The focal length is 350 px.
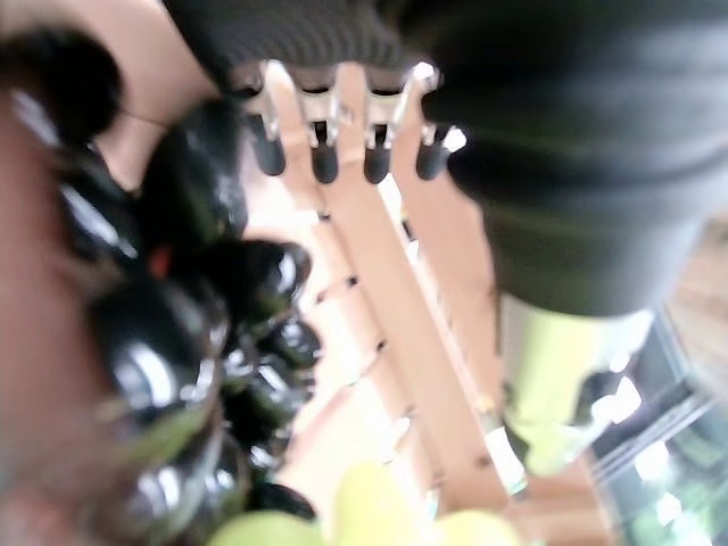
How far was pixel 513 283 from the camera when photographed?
0.276 feet

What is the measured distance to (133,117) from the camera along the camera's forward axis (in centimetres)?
9.0

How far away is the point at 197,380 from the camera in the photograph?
0.222 feet

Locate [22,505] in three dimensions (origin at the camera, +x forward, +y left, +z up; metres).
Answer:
(0.056, 0.056, -0.034)

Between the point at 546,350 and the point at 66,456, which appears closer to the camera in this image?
the point at 66,456

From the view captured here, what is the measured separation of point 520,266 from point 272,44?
2.68 inches

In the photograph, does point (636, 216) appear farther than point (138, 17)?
No

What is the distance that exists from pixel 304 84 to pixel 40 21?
0.06 metres

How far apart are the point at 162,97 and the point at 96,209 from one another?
0.04 metres

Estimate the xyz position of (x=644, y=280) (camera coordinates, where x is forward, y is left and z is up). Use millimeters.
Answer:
(72, -55, 3)

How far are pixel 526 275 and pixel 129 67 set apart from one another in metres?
0.11

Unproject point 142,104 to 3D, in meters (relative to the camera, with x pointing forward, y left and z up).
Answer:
(0.091, 0.058, 0.048)

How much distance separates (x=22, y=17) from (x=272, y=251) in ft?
0.21

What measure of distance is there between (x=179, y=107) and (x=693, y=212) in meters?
0.12

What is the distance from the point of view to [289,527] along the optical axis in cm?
8.9

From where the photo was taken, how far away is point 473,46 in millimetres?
53

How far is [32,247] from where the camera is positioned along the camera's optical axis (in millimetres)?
59

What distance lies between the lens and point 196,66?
0.10 m

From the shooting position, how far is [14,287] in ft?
0.18

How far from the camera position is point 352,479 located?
129 millimetres

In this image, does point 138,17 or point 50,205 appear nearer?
point 50,205
